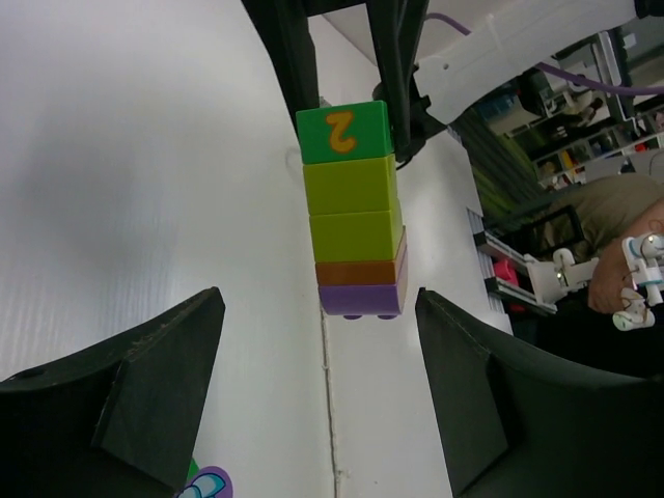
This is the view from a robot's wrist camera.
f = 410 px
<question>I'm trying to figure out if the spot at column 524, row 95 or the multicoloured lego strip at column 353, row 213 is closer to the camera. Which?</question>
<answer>The multicoloured lego strip at column 353, row 213.</answer>
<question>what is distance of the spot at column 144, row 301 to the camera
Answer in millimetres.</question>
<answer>Approx. 309 millimetres.</answer>
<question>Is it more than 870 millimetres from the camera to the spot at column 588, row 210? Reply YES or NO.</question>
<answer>YES.</answer>
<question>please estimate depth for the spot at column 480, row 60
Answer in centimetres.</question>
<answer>Approx. 40.1 centimetres.</answer>
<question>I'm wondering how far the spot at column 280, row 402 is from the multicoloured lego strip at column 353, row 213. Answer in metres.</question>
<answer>Approx. 0.274 metres.</answer>
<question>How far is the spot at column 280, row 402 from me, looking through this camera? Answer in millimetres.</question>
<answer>Approx. 373 millimetres.</answer>
